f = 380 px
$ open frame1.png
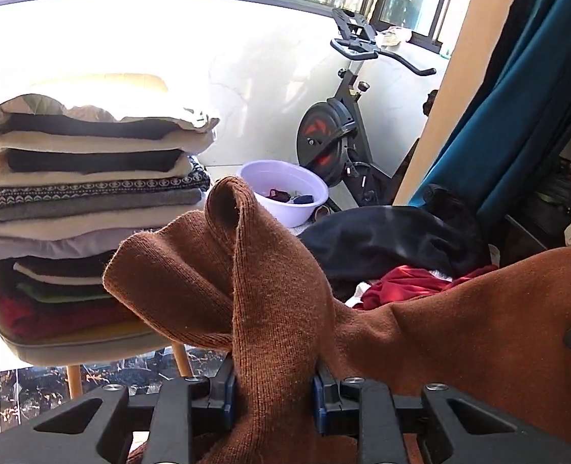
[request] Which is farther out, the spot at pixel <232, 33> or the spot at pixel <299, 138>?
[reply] The spot at pixel <299, 138>.
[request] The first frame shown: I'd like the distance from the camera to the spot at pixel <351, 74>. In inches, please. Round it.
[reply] 82 inches.
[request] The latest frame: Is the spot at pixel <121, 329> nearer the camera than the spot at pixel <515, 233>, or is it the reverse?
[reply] The spot at pixel <121, 329>.
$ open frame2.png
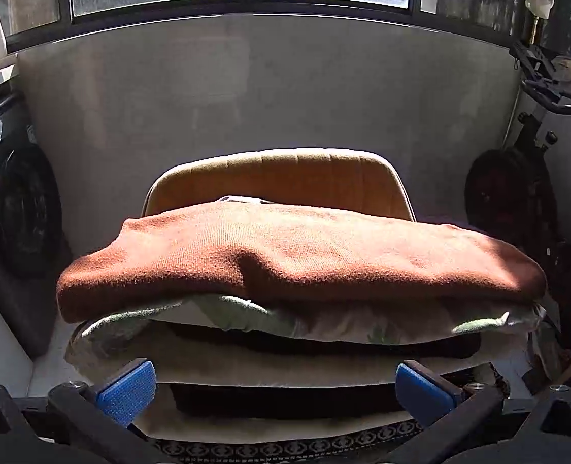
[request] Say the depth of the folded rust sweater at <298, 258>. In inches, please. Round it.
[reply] 13 inches.
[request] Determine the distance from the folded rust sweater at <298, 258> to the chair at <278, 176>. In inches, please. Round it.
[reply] 10 inches.
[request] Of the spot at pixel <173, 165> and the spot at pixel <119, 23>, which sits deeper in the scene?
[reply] The spot at pixel <173, 165>.
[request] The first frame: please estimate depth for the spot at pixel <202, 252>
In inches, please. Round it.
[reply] 6 inches.
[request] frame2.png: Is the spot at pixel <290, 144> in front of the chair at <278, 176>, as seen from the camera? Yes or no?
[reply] No.
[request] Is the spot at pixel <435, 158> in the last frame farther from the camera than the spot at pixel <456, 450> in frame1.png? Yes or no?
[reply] Yes.
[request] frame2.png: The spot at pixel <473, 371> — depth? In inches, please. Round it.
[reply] 14 inches.
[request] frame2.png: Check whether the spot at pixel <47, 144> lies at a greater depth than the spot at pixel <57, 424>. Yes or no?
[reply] Yes.
